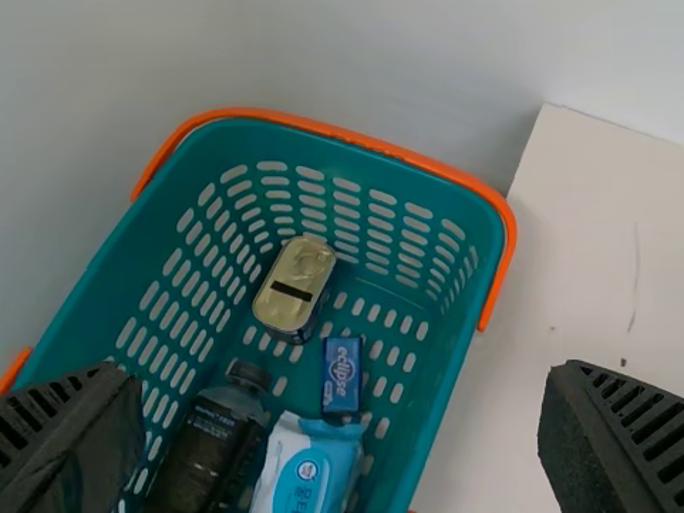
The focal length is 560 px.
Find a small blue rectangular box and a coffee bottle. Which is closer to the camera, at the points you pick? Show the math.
Small blue rectangular box: at (340, 374), depth ≈ 53.2 cm
Coffee bottle: at (202, 466), depth ≈ 45.7 cm
Compare the depths: 45.7 < 53.2
Answer: coffee bottle
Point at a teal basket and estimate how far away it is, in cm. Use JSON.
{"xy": [430, 424], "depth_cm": 33.7}
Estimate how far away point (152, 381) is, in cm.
47.0
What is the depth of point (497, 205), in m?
0.407
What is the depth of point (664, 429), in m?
0.088
